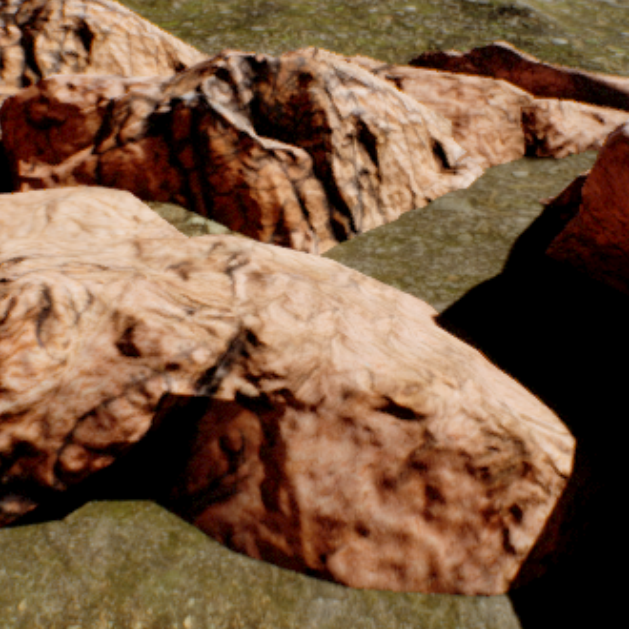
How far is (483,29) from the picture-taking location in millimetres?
46698

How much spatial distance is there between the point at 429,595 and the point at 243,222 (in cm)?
1423

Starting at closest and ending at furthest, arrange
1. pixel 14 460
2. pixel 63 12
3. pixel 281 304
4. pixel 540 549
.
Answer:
pixel 540 549
pixel 14 460
pixel 281 304
pixel 63 12

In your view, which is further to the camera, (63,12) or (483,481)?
(63,12)

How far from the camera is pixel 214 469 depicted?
13.4 m

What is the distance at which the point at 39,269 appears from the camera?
1517cm

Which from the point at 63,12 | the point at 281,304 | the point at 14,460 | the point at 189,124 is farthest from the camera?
the point at 63,12

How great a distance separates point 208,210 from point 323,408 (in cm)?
1154

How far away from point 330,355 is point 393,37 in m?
40.9

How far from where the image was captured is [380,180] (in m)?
24.3

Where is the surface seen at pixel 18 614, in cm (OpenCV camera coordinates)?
(-526, 528, 1182)

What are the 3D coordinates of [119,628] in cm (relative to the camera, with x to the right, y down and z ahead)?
(-343, 549, 1166)

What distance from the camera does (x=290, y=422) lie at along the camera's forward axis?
13.2 metres

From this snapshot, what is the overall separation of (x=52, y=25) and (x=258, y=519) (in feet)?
91.4

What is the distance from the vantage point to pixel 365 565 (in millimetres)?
12260

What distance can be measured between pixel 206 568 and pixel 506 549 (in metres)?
5.81

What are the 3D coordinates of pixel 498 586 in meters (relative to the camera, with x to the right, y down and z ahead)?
(3.50, 5.06, 11.89)

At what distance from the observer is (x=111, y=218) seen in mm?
19956

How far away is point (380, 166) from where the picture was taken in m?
24.3

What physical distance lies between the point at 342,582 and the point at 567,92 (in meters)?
30.4

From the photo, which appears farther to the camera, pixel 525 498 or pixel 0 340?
pixel 0 340

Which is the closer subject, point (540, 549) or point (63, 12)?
point (540, 549)

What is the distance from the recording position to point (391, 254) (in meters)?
22.2
